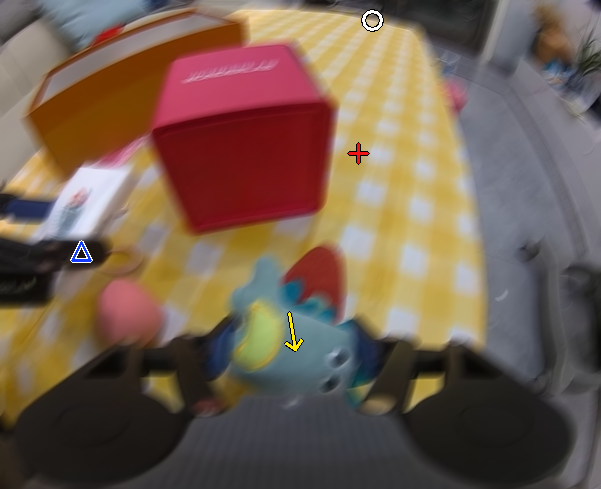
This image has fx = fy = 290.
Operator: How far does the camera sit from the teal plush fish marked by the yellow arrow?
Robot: Roughly 4.8 in.
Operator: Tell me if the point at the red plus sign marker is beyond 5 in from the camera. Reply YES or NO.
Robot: YES
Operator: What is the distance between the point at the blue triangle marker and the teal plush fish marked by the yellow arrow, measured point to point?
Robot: I get 5.0 in.
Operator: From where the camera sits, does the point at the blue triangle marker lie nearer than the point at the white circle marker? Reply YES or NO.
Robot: YES
